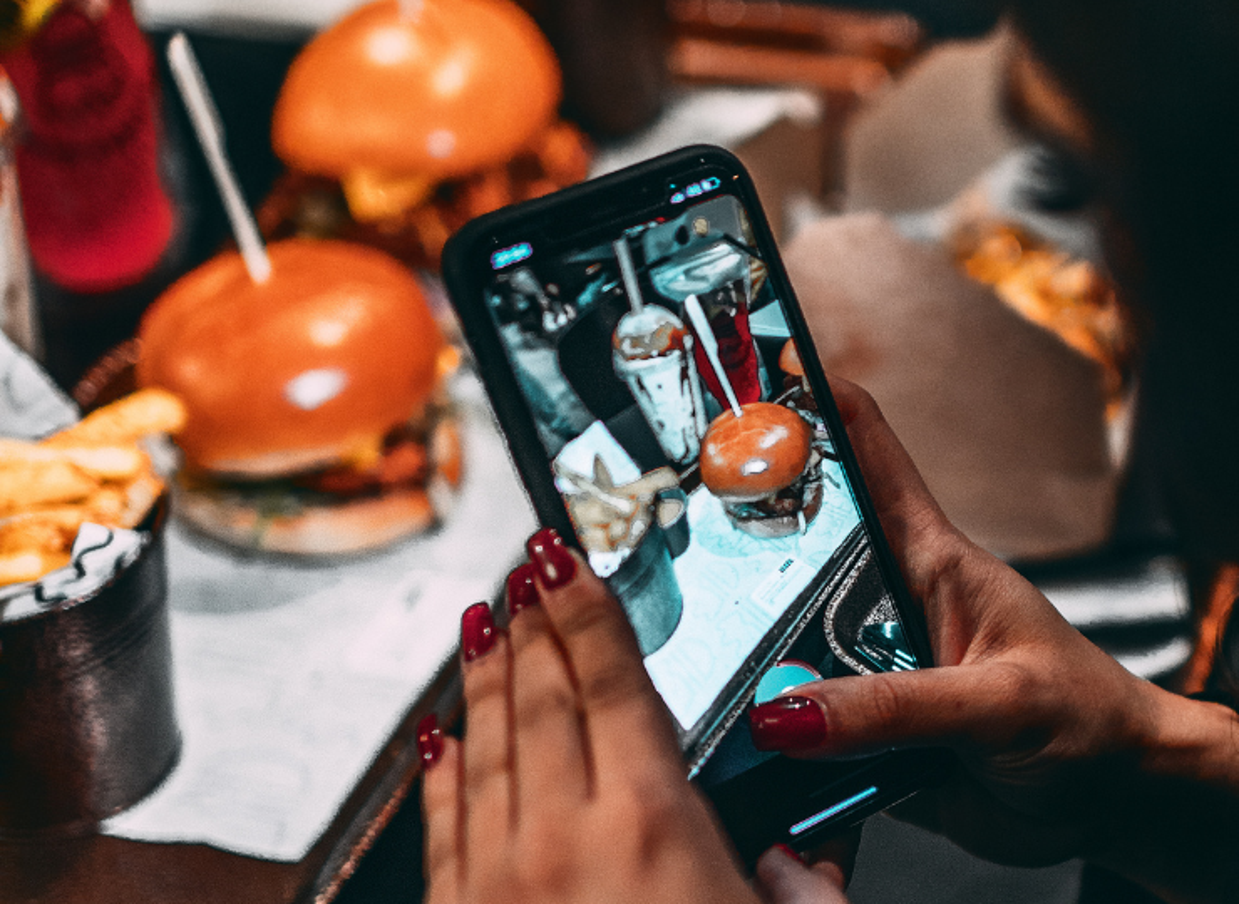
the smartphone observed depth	29.5 cm
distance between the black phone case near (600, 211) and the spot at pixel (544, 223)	1.2 cm
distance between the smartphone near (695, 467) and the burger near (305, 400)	17.2 cm
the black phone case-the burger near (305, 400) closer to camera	The black phone case
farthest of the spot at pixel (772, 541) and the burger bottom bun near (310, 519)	The burger bottom bun near (310, 519)
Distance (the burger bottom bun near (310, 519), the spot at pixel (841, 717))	21.2 cm
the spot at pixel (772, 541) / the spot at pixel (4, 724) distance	18.8 cm
